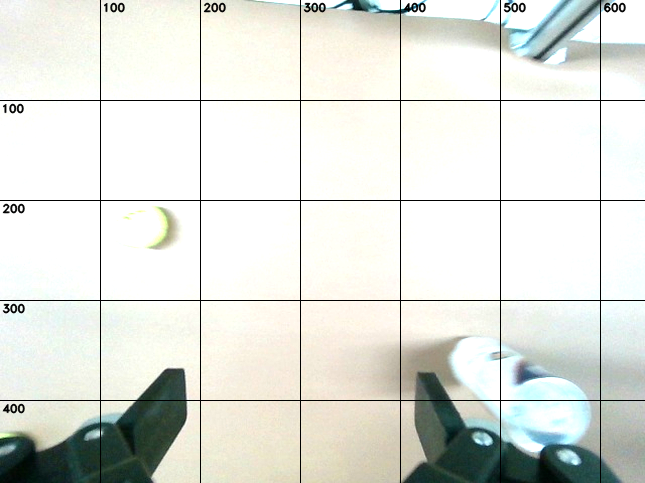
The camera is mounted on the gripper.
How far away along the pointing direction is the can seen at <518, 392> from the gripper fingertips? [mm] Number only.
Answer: 225
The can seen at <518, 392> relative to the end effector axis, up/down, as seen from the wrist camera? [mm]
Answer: 109 down
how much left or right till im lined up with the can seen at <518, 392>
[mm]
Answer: 208 to the right
